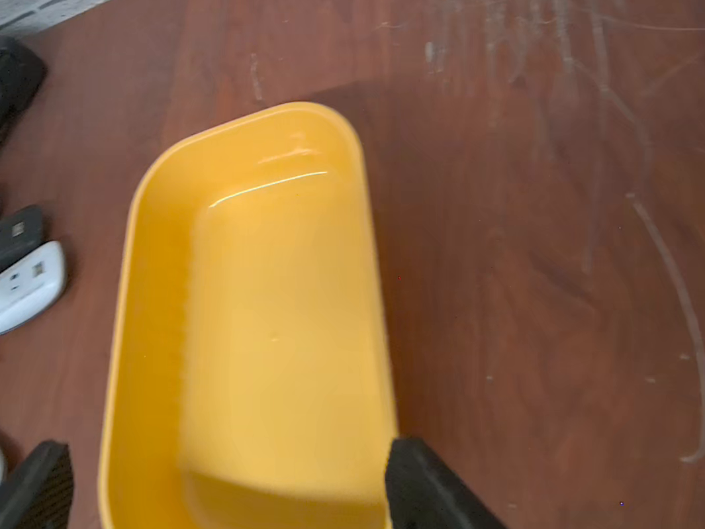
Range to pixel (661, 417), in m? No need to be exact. That's 0.25 m.
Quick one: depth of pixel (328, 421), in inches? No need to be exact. It's 11 in away.
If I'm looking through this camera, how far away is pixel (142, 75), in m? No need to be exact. I'd estimate 0.42 m.
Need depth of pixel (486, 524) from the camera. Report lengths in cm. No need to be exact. Roughly 8 cm from the viewpoint.
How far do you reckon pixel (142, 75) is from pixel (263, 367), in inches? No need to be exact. roughly 13 in
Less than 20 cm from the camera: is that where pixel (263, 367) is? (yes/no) no
